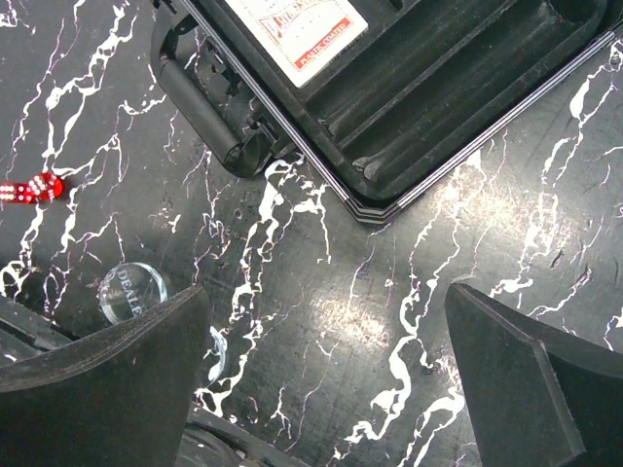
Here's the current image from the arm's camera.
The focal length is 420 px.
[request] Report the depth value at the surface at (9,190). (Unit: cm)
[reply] 37.5 cm
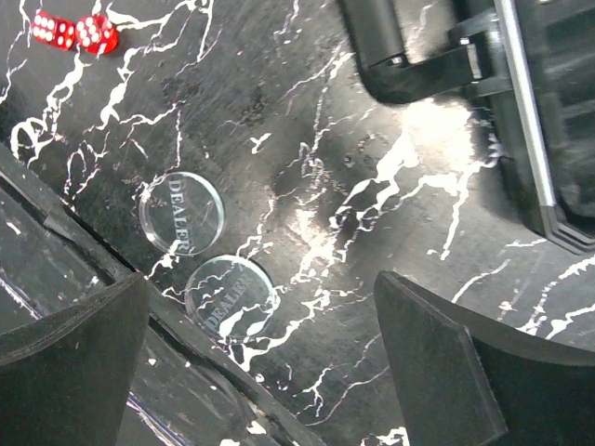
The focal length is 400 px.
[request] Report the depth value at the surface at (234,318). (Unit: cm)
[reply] 28.1 cm
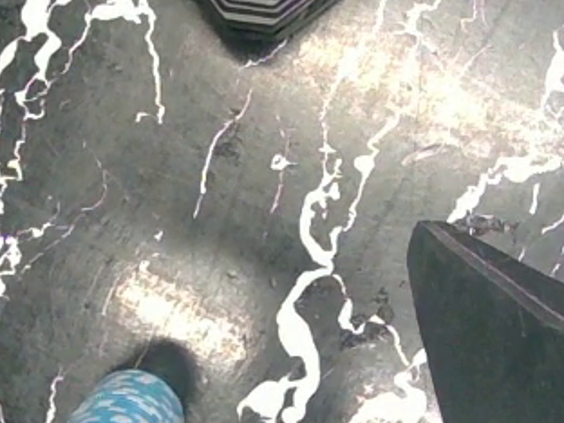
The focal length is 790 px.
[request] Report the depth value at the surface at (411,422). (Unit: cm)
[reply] 30.9 cm
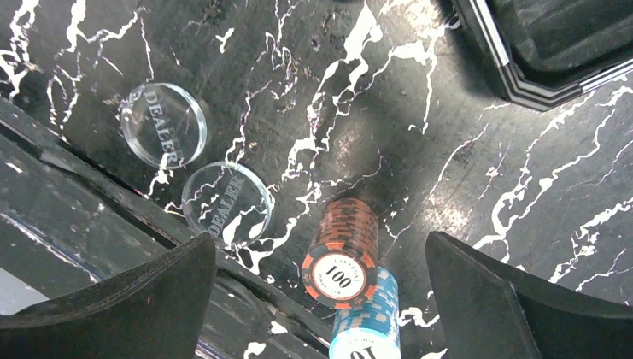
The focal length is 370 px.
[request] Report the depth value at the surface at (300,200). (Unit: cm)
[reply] 25.4 cm
